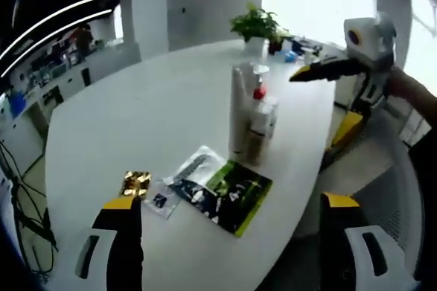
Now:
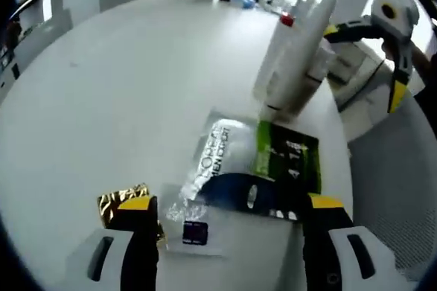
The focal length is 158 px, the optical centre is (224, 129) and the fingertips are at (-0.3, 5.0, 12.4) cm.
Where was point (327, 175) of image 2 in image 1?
[266, 208]
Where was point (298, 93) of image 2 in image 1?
[248, 143]
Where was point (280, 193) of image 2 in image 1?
[215, 203]
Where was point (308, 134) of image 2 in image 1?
[264, 175]
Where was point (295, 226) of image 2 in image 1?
[215, 225]
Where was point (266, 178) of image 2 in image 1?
[211, 191]
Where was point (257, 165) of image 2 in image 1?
[209, 182]
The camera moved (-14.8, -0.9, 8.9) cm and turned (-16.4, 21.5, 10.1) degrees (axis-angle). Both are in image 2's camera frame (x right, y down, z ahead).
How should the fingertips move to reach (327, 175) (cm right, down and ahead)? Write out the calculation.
Same point in image 1: (266, 208)
Lens distortion: too large to triangulate
Depth ≈ 17.4 cm
Right of the camera ≈ 13.8 cm
Down from the camera ≈ 6.2 cm
From the fingertips = (right, down, depth) - fingertips = (13.8, 6.2, 17.4) - (-0.3, 5.0, 12.4) = (14.1, 1.2, 5.0) cm
If I closed now, would that point be between the fingertips? no
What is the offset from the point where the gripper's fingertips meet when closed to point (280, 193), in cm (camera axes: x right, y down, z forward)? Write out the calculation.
Same point in image 1: (215, 203)
Lens distortion: large, but it has little effect on this depth
Without the rotation = (215, 203) rotated by (16.4, -21.5, -10.1) degrees = (165, 162)
Parallax in x = 165 - 280 = -115 px
Pixels from centre = 165 - 224 = -59 px
Depth = (focal length × move right - pixels from centre × move ahead) / parallax = (158 × (-14.8) - (-59) × 8.9) / (-115) = (-2338.4 - (-525.1)) / (-115) = -1813.3 / (-115) = 15.8 cm
Right of the camera ≈ 6.2 cm
Down from the camera ≈ 7.2 cm
From the fingertips = (right, down, depth) - fingertips = (6.2, 7.2, 15.8) - (-0.3, 5.0, 12.4) = (6.5, 2.2, 3.4) cm
If I closed now, would that point be between the fingertips? no
